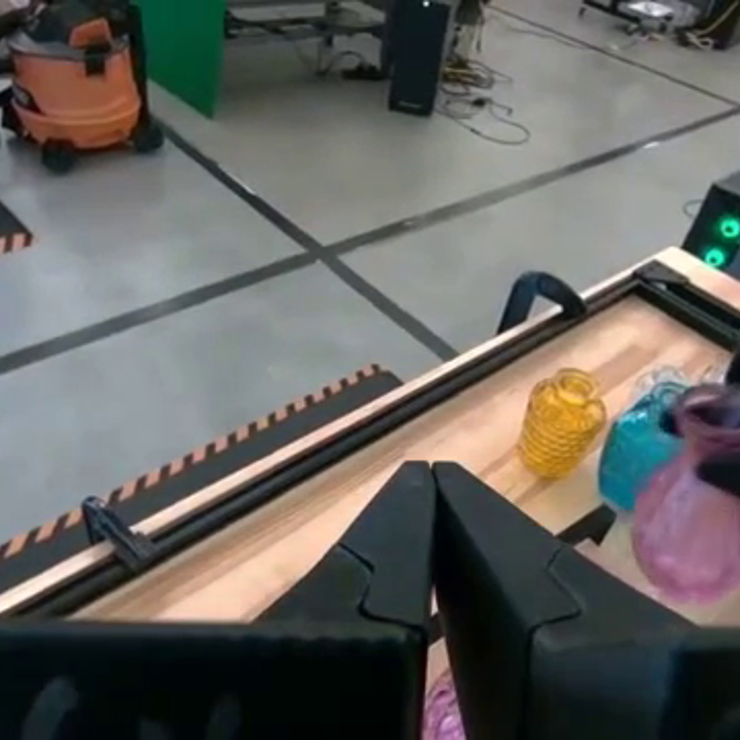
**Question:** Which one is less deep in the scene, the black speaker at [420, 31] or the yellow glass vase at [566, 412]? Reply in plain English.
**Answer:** The closer one is the yellow glass vase.

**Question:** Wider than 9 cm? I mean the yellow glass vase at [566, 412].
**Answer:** no

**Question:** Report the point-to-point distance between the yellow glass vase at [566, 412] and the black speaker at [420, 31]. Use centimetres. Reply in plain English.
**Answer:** My estimate is 342.8 cm.

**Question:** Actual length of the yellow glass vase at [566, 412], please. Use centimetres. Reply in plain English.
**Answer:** It's 10.6 cm long.

